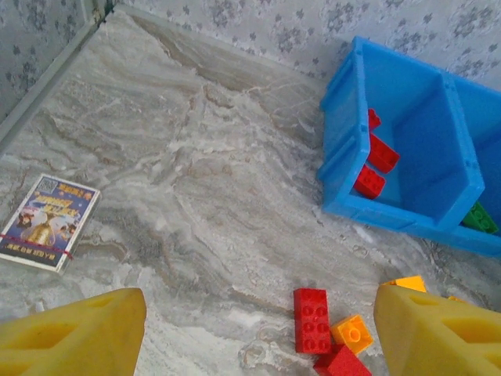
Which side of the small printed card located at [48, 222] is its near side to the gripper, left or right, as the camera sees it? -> right
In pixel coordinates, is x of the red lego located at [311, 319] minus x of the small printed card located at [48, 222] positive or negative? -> positive
